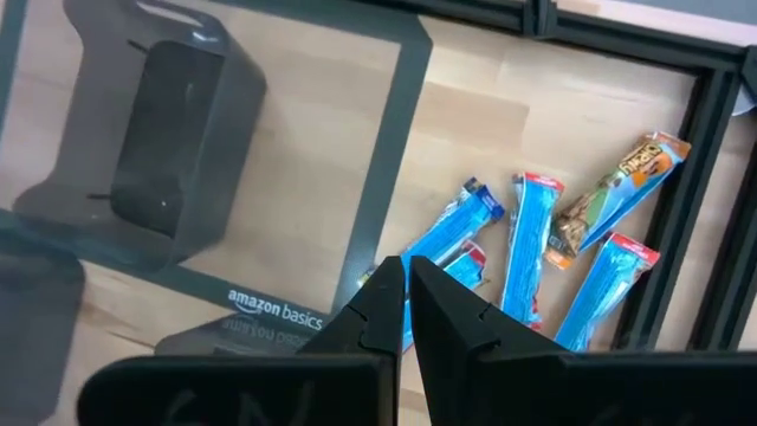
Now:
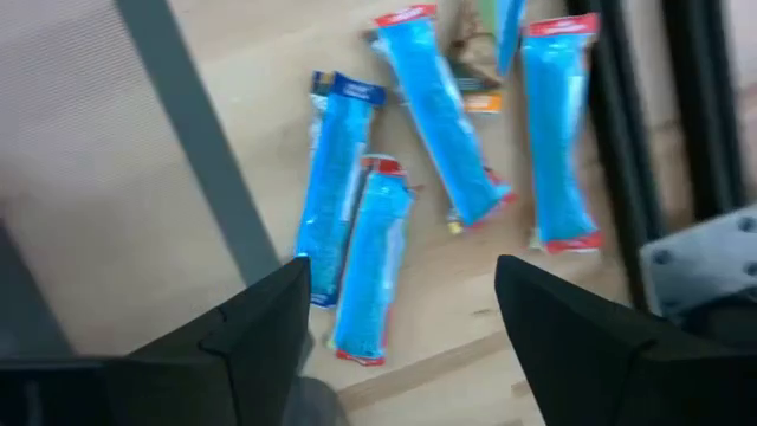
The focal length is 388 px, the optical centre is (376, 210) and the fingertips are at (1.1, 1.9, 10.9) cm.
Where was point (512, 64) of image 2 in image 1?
[591, 249]
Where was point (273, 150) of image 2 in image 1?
[418, 200]
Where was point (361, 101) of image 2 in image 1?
[487, 209]
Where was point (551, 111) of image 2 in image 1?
[597, 292]
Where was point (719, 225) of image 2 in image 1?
out of view
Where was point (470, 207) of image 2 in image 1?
[510, 313]
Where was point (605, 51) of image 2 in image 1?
[653, 280]
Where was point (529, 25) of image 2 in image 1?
[615, 233]
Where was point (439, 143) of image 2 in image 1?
[516, 265]
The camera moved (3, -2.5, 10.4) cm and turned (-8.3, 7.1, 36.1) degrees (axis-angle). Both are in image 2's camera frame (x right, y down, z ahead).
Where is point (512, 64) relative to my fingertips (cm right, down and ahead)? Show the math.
In image 1: (591, 249)
Lens distortion: small
Corrected for the turn = (591, 249) rotated by (8.3, -7.1, -36.1) degrees = (504, 81)
Parallax in y = 81 - 64 = 17 px
Pixels from centre = 81 - 210 = -129 px
Depth = (focal length * move down - pixels from centre * move ahead) / parallax = (388 * (-2.5) - (-129) * 10.4) / 17 = (-970 - (-1341.6)) / 17 = 371.6 / 17 = 21.9 cm
Right of the camera = (x - centre x) * depth / focal length = (512 - 376) * 21.9 / 388 = 7.7 cm
Down from the camera = (y - centre y) * depth / focal length = (64 - 210) * 21.9 / 388 = -8.2 cm
Offset = (right, down, depth) - fingertips = (7.7, -8.2, 21.9) - (1.1, 1.9, 10.9) = (6.6, -10.1, 11.0) cm
Between the fingers? no
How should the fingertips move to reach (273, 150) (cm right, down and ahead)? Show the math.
In image 1: (418, 200)
Lens distortion: small
Corrected for the turn = (418, 200) rotated by (8.3, -7.1, -36.1) degrees = (342, 138)
Parallax in x = 342 - 273 = 69 px
Pixels from centre = 342 - 376 = -34 px
Depth = (focal length * move right - pixels from centre * move ahead) / parallax = (388 * 3 - (-34) * 10.4) / 69 = (1164 - (-353.6)) / 69 = 1517.6 / 69 = 22.0 cm
Right of the camera = (x - centre x) * depth / focal length = (273 - 376) * 22.0 / 388 = -5.8 cm
Down from the camera = (y - centre y) * depth / focal length = (150 - 210) * 22.0 / 388 = -3.4 cm
Offset = (right, down, depth) - fingertips = (-5.8, -3.4, 22.0) - (1.1, 1.9, 10.9) = (-6.9, -5.3, 11.1) cm
Between the fingers? no
